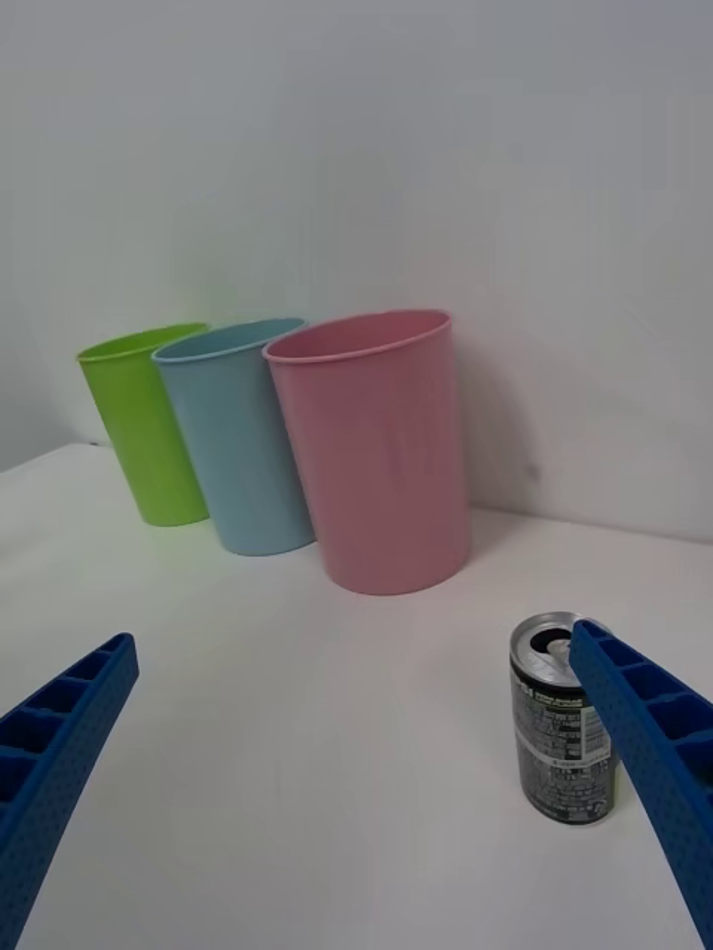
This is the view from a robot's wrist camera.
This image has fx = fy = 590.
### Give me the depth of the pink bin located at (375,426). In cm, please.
45.1 centimetres.

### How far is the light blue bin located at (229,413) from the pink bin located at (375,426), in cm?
16.8 centimetres.

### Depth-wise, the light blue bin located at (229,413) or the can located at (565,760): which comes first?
The can.

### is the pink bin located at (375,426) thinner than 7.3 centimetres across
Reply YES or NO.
NO.

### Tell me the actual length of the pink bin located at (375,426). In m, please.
0.267 metres.

